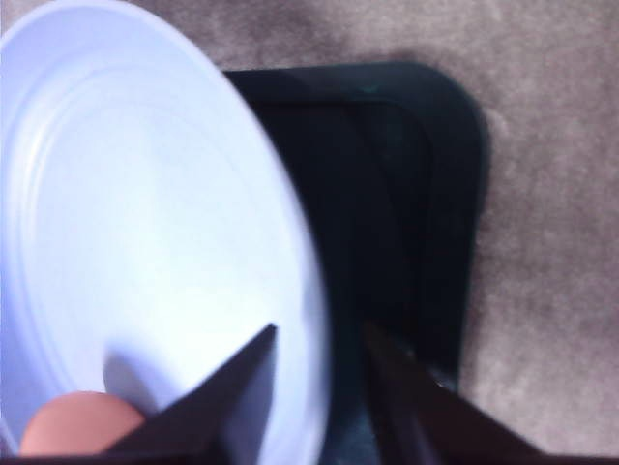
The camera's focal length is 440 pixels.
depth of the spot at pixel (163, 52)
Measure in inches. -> 4.9 in
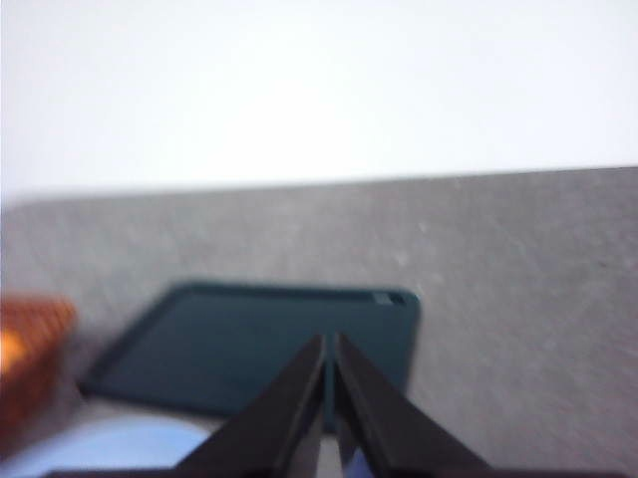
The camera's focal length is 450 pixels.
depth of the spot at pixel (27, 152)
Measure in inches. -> 35.5 in
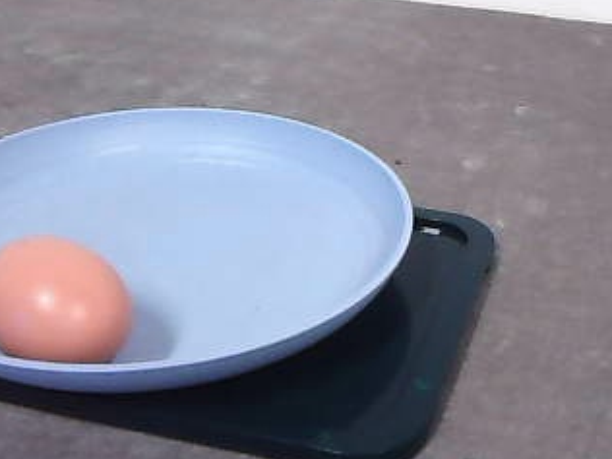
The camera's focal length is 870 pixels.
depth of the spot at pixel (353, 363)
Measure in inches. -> 12.5 in
